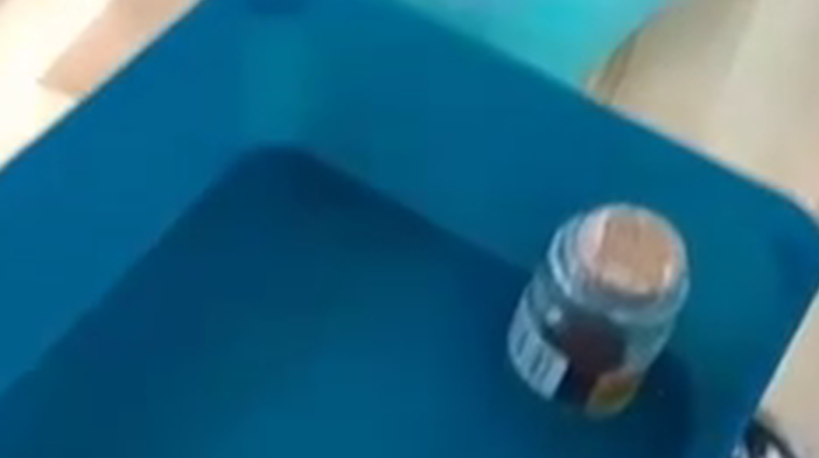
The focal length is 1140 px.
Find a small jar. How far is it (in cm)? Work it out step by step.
Position in the image: (600, 309)
Endpoints: (553, 397), (651, 212)
Size in pixels = sqrt((651 - 553)^2 + (397 - 212)^2) = 209 px
Physical size ≈ 5.8 cm
Depth = focal length * physical size / size in pixels = 1140 * 5.8 / 209 = 31.6 cm
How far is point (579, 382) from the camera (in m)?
0.317
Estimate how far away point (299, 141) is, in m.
0.385
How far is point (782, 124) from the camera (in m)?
0.418
